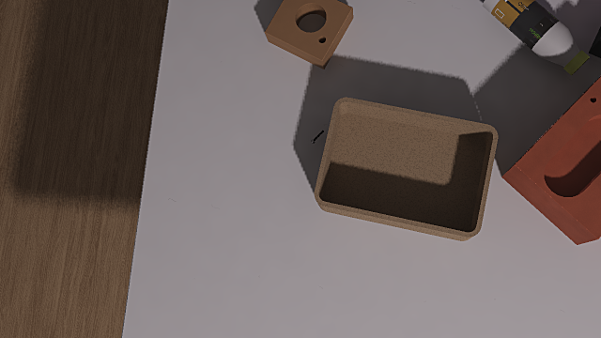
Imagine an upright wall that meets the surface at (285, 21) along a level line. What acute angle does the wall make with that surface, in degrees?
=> 90
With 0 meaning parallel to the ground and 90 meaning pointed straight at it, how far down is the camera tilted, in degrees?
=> 78
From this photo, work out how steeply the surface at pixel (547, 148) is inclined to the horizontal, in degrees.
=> 0
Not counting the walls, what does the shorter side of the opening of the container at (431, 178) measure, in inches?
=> 5
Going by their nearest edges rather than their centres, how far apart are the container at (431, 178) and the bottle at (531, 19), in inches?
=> 5
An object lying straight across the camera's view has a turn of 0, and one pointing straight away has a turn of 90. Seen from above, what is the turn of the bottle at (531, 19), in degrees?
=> 47
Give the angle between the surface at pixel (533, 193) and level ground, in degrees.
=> 90
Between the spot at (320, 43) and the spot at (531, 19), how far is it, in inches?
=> 10
